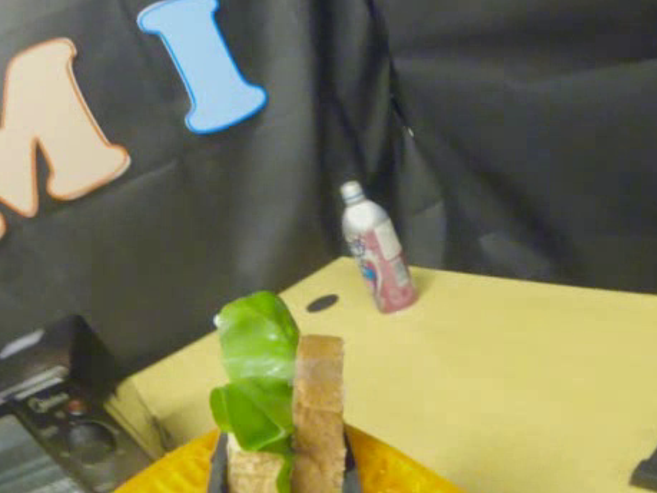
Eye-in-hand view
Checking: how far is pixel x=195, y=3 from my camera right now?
Approx. 794 millimeters.

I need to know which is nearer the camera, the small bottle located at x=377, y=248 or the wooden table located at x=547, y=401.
The wooden table.

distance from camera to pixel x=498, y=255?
Approx. 1074 millimeters.

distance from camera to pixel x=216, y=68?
Approx. 828 millimeters.

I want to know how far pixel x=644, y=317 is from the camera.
Approx. 363 millimeters.

